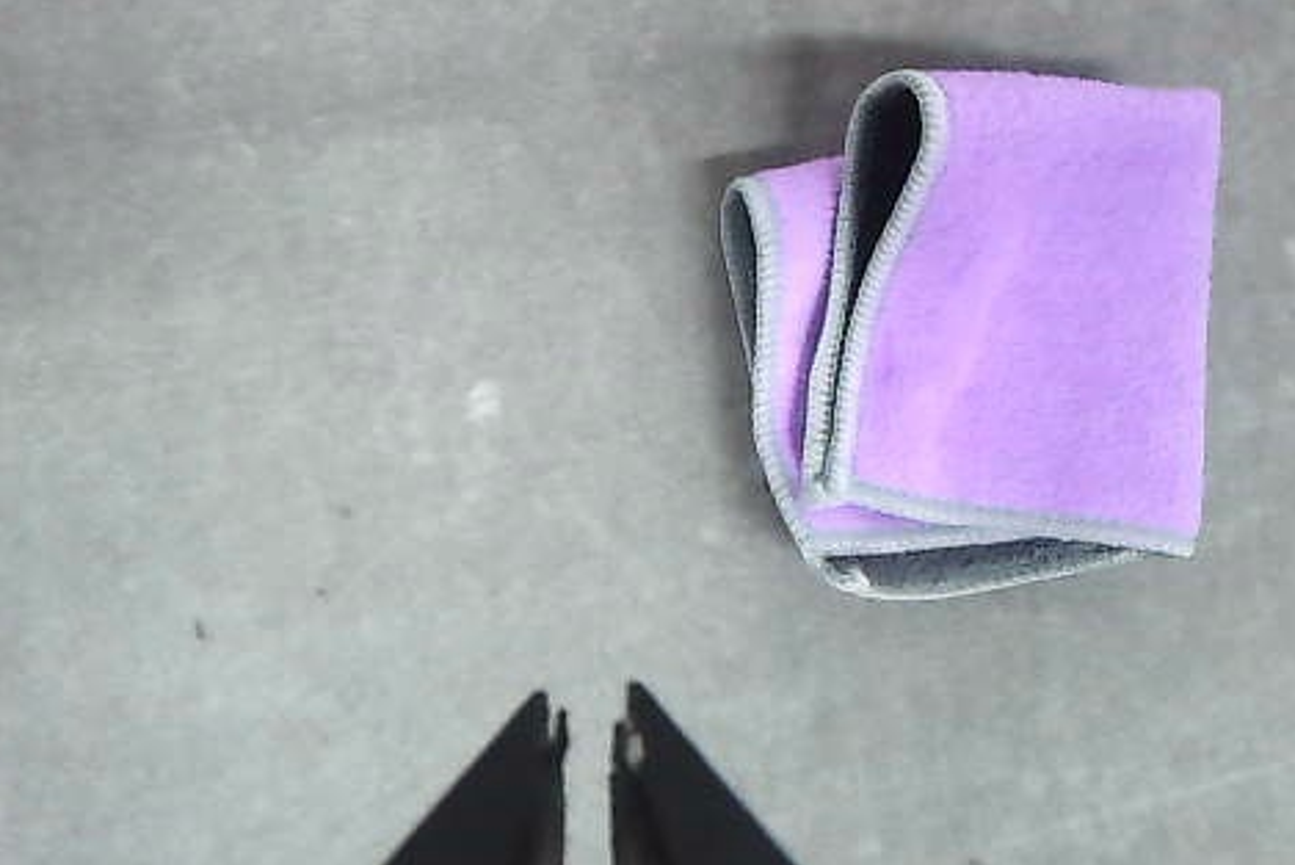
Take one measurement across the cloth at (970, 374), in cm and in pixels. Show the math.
True size ≈ 13.5 cm
Opposite edges: (970, 73), (970, 590)
Size in pixels = 590 - 73 = 517 px
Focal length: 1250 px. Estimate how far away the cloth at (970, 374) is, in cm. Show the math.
Depth = focal length × true size / size in pixels = 1250 × 13.5 / 517 = 32.6 cm
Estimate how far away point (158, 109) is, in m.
0.295
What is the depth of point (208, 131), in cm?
29.8
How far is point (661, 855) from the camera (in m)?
0.092
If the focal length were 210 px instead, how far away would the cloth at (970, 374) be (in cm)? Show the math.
Depth = focal length × true size / size in pixels = 210 × 13.5 / 517 = 5.5 cm
